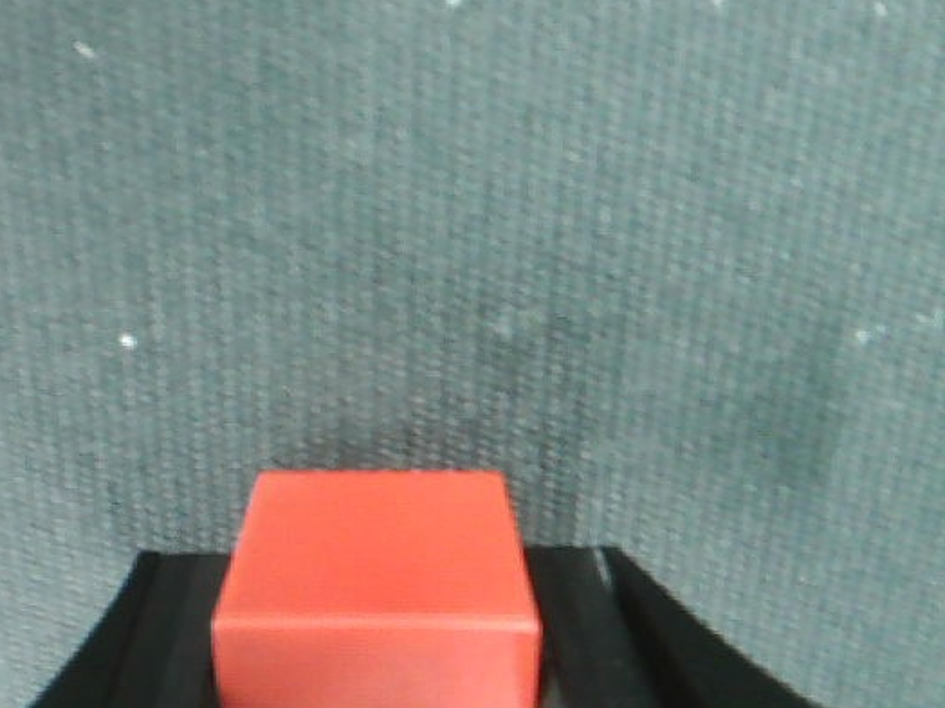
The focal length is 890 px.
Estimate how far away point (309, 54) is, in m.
0.10
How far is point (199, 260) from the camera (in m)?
0.11
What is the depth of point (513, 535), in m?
0.10
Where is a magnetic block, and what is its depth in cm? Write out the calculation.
Position in the image: (377, 624)
Edge pixels: (213, 651), (538, 651)
Apparent span = 538 − 213 = 325 px
Actual span ≈ 3.2 cm
Distance from the camera = focal length × actual span / apparent span = 890 × 3.2 / 325 = 8.8 cm
